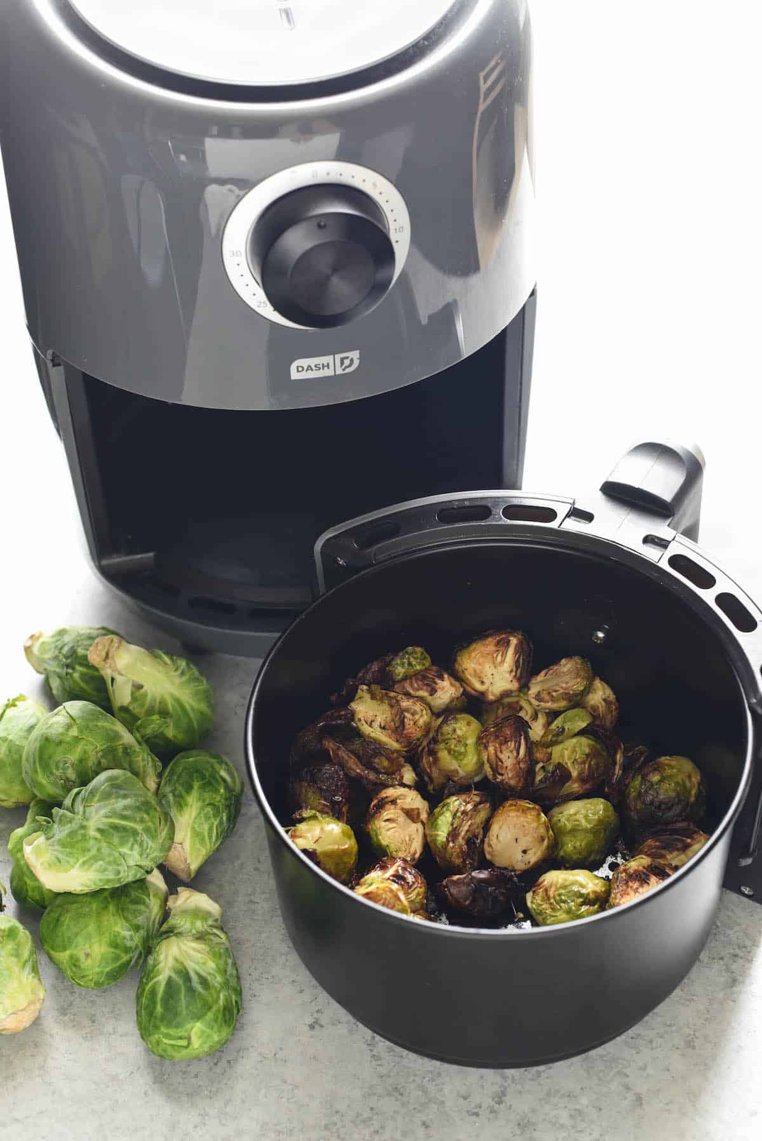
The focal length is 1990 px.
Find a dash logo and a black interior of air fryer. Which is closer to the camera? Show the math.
Dash logo: pixel (326, 365), depth ~ 62.3 cm
Black interior of air fryer: pixel (554, 620), depth ~ 69.4 cm
Depths: 62.3 < 69.4
Answer: dash logo
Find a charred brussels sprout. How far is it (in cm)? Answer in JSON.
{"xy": [665, 793], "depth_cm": 64.2}
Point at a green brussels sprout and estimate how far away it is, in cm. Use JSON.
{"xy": [190, 982], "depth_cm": 62.0}
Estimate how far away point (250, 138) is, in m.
0.584
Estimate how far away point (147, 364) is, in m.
0.627
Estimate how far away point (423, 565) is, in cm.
67.4
